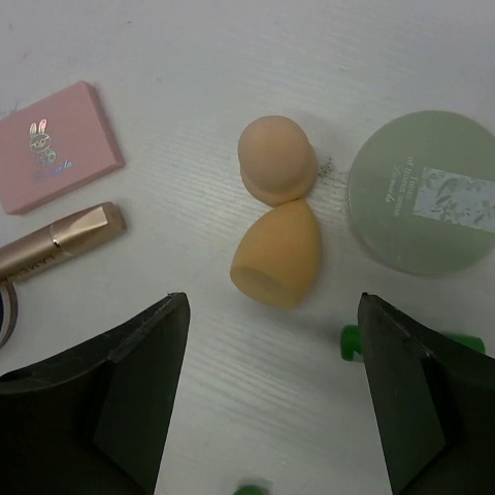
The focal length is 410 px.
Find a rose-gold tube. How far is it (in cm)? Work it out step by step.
Pixel: (91, 227)
Edges: (45, 227), (60, 262)
Apparent size = √((60 − 45)² + (262 − 227)²) = 38 px
Real size ≈ 2.1 cm
Distance from the camera = focal length × real size ÷ apparent size = 410 × 2.1 ÷ 38 = 22.7 cm
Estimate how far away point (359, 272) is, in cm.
21.5
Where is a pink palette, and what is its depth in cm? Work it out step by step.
Pixel: (56, 144)
Edges: (29, 107), (68, 189)
Apparent size = √((68 − 29)² + (189 − 107)²) = 91 px
Real size ≈ 5.4 cm
Distance from the camera = focal length × real size ÷ apparent size = 410 × 5.4 ÷ 91 = 24.3 cm
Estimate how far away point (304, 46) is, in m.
0.22
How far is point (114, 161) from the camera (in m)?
0.22
